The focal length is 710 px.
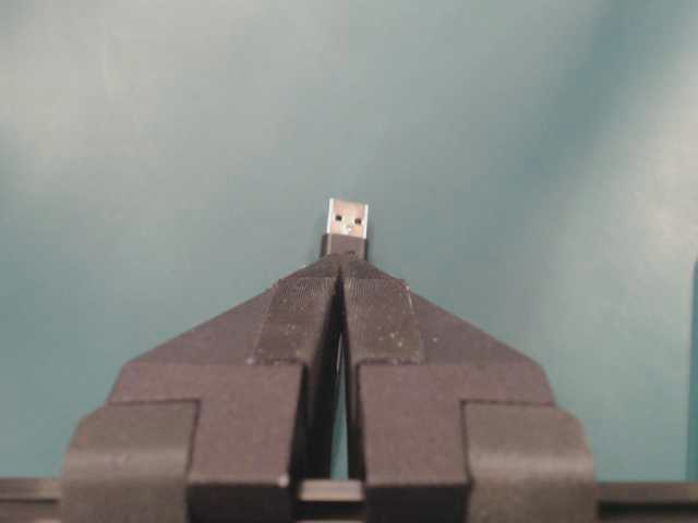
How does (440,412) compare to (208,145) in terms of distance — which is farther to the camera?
(208,145)

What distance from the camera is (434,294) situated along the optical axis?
18.8cm

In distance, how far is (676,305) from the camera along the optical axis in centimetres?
19.5

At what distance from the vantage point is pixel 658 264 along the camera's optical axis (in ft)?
0.654

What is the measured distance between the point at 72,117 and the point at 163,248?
45mm

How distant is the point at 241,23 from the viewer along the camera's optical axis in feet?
0.656

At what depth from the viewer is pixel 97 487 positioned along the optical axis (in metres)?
0.067

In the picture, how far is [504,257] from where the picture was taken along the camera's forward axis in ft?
0.637

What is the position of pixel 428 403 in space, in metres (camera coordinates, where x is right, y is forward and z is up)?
(0.009, 0.078, -0.015)

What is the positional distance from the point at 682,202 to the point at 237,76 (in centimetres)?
13.2

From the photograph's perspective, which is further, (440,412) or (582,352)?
(582,352)

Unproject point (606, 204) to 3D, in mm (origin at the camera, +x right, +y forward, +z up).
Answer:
(75, 201, 19)

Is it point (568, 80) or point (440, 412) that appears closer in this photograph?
point (440, 412)

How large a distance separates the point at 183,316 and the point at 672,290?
133 mm

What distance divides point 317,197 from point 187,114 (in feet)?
0.141

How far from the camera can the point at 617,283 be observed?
0.197 metres

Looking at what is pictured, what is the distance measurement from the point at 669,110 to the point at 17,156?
0.591 ft

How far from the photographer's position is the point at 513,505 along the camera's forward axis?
6.7cm

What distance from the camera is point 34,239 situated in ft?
0.595

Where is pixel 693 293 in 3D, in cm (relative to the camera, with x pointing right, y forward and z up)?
(9.7, 19.6, -0.6)

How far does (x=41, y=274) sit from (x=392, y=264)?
9.0 centimetres
